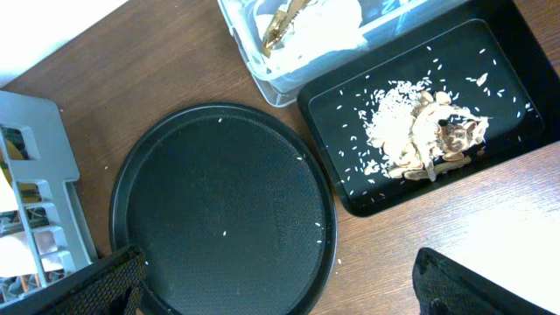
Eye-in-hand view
To aim the TCP right at the black rectangular tray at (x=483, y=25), is that up or down in the image? Answer in JSON.

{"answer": "up"}

In the approach direction, what's the distance between the fingertips and the black rectangular tray (inches)? Roughly is fine. Answer in JSON.

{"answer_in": 13}

Does aligning the hand with the black rectangular tray involve moving right? Answer in JSON.

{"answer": true}

